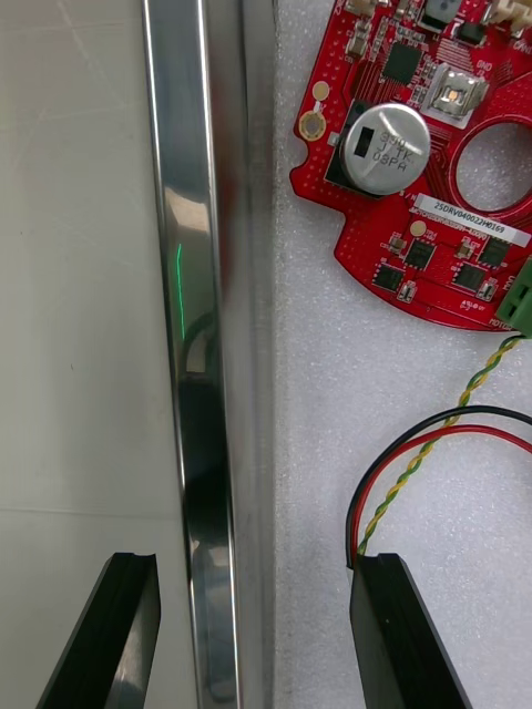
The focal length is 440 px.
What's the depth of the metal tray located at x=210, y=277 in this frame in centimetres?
8.8

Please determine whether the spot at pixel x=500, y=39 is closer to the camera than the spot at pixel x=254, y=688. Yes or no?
Yes

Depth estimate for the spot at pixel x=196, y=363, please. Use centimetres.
9.2

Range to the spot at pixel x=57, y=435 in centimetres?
13.0

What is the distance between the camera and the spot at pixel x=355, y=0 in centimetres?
8.4

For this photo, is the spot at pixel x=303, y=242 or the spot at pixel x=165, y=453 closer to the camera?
spot at pixel x=303, y=242

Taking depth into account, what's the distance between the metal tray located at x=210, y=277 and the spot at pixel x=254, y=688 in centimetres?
12.4

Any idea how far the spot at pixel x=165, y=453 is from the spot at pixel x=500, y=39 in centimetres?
12.6

